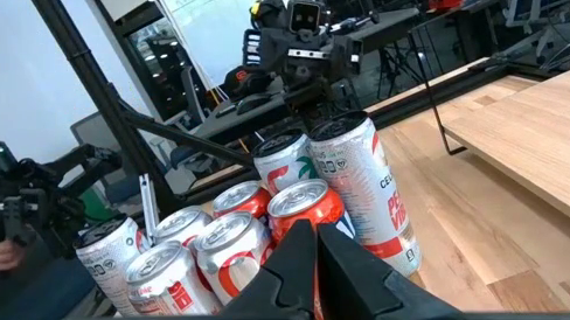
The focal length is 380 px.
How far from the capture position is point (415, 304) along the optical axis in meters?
0.061

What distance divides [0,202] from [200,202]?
1.340 ft

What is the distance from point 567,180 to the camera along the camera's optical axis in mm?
308

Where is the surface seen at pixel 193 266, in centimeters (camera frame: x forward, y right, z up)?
(32.1, -7.8, -9.1)

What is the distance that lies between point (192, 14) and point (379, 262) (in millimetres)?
3769

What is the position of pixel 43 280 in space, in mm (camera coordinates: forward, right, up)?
(1812, -1165, -584)

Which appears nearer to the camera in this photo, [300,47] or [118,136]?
[300,47]

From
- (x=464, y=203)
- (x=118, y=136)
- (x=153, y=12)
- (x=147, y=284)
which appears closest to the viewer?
(x=147, y=284)

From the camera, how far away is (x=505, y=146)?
399 mm

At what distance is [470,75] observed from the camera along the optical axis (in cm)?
76.2

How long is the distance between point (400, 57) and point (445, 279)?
141.38 inches

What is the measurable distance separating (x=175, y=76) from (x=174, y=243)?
11.626 feet

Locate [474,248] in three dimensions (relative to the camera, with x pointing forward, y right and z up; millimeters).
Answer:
(347, 176, -82)

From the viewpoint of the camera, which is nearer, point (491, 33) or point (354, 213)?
point (354, 213)

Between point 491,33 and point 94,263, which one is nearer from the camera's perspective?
point 94,263

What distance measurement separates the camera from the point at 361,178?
1.028 ft

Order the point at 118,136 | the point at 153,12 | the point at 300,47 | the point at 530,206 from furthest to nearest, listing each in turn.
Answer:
the point at 153,12, the point at 118,136, the point at 300,47, the point at 530,206

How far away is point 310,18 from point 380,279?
0.561 metres

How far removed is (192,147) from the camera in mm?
780

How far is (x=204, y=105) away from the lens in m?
3.231

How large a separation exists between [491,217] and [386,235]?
12.6 centimetres

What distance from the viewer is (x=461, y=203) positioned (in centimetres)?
41.6

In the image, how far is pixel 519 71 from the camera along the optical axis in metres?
0.685
